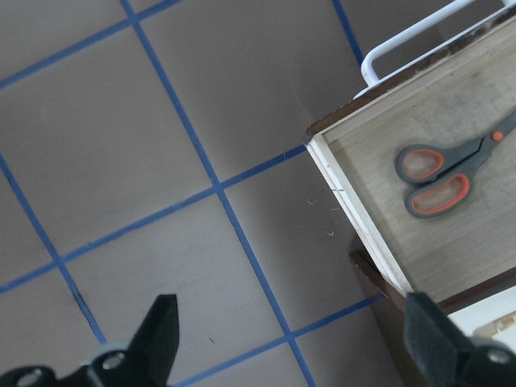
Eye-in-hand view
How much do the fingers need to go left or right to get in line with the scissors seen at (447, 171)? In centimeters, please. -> right 18.0
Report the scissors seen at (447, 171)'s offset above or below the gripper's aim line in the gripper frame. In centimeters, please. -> up 5.7
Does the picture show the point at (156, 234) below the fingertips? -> no
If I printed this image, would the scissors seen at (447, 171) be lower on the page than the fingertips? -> no
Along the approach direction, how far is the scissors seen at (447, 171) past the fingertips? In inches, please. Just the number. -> 9.0
